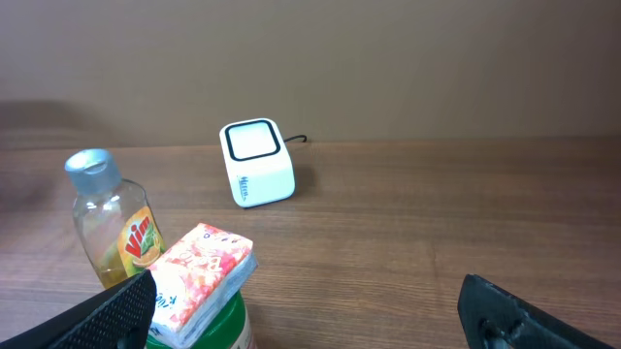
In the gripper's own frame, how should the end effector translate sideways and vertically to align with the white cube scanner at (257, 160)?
Left: 0.071 metres and down: 0.092 metres
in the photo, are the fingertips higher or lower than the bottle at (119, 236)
Lower
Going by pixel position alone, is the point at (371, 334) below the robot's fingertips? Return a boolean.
True
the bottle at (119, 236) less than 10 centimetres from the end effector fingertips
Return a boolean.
False
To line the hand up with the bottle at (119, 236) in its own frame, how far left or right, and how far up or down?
Left: 0.146 metres and down: 0.073 metres
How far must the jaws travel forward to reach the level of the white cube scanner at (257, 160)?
0.328 metres
